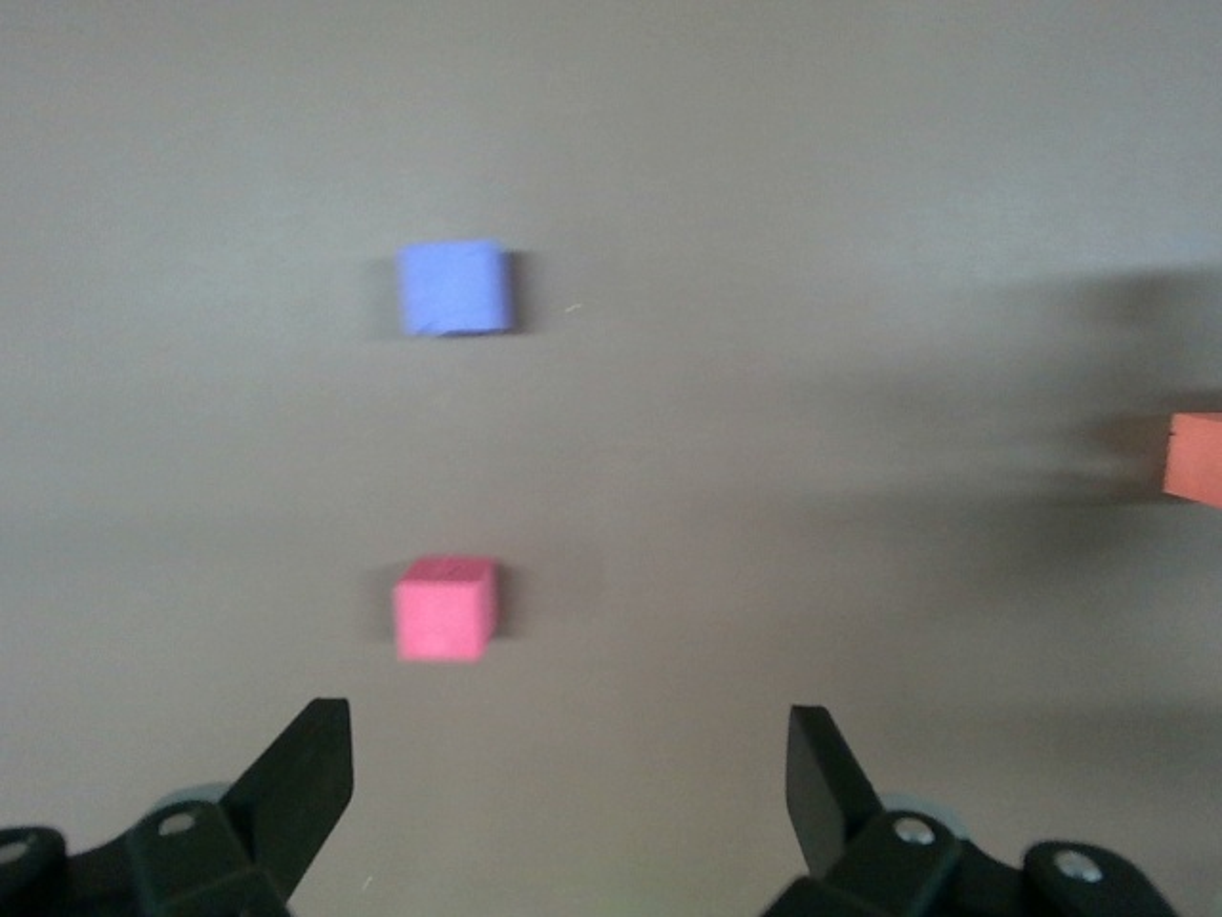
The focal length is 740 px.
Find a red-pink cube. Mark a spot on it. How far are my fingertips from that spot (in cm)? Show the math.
Where the fingertips would meet: pixel (570, 746), depth ≈ 16.4 cm
Red-pink cube: pixel (443, 593), depth ≈ 53.8 cm
Ahead = object depth − fingertip depth = 53.8 − 16.4 = 37.4 cm
Right of the fingertips ≈ -11.5 cm
Down from the fingertips ≈ 3.0 cm
Distance = √(ahead² + right² + down²) = √(37.4² + (-11.5)² + 3.0²) = 39.2 cm
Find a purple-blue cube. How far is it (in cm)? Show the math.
Location: (451, 281)
Edge pixels: (452, 241), (456, 332)
Span in pixels = √((456 − 452)² + (332 − 241)²) = 91 px
True span ≈ 6.0 cm
Depth = focal length × true span ÷ span in pixels = 740 × 6.0 ÷ 91 = 48.8 cm
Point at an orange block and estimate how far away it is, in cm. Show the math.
Location: (1194, 453)
Edge pixels: (1192, 413), (1192, 499)
Span in pixels = 499 − 413 = 86 px
True span ≈ 6.5 cm
Depth = focal length × true span ÷ span in pixels = 740 × 6.5 ÷ 86 = 55.9 cm
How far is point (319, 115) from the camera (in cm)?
52.7
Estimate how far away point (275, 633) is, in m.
0.604
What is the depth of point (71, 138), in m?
0.531
